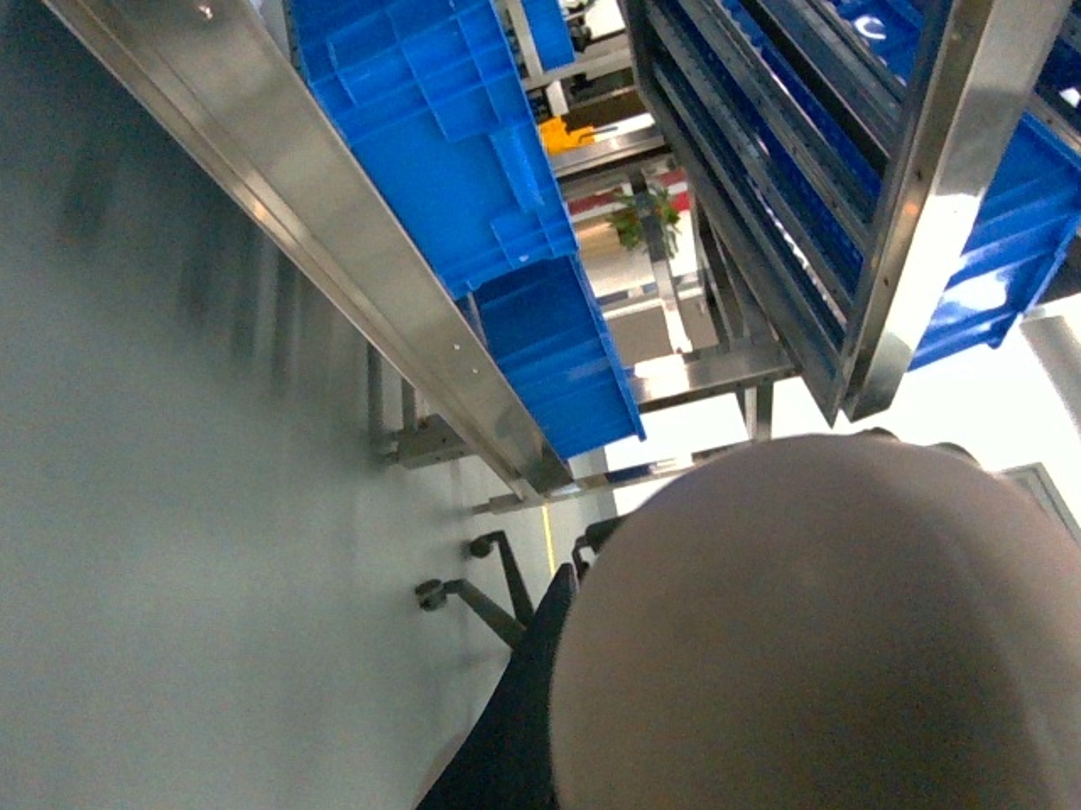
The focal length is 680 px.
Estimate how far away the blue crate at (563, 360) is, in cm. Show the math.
True size ≈ 15.1 cm
Opposite edges: (511, 381), (611, 342)
Size in pixels = √((611 − 511)² + (381 − 342)²) = 107 px
Distance = focal length × true size / size in pixels = 680 × 15.1 / 107 = 96.0 cm
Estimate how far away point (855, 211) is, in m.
0.876
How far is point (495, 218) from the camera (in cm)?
70.8
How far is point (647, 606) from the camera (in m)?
0.084
